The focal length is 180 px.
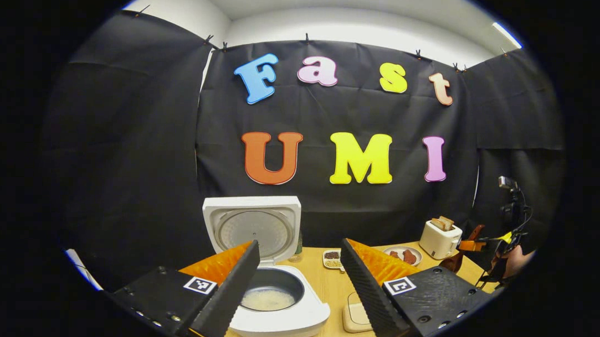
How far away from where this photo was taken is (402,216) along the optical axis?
2.719 feet

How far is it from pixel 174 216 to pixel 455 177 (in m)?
1.524

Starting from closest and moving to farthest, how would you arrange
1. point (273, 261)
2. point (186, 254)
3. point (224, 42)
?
point (273, 261)
point (186, 254)
point (224, 42)

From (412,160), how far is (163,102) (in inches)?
51.16

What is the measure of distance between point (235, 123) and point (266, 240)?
0.705 meters

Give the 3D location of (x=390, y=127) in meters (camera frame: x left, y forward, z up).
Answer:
(-0.479, 0.825, 0.246)

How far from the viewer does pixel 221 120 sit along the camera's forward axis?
2.804 ft

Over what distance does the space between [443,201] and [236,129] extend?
48.96 inches

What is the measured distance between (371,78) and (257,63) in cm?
64.0

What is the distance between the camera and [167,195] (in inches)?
25.74

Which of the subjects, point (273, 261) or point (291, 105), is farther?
point (291, 105)

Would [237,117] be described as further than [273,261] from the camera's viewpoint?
Yes

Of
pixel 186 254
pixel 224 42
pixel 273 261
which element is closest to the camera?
pixel 273 261

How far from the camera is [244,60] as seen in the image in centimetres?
81.8

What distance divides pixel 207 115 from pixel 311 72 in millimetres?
624

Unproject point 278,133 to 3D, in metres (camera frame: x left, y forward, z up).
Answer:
(0.110, 0.872, 0.199)

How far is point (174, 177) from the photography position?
2.304 feet

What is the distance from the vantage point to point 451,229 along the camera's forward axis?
0.517 meters

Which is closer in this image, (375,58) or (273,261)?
(273,261)

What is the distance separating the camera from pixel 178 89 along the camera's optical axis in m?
0.649

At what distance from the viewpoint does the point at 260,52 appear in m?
0.808

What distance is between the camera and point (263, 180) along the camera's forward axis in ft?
2.886

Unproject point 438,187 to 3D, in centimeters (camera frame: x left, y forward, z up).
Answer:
(-78.4, 77.5, -12.5)
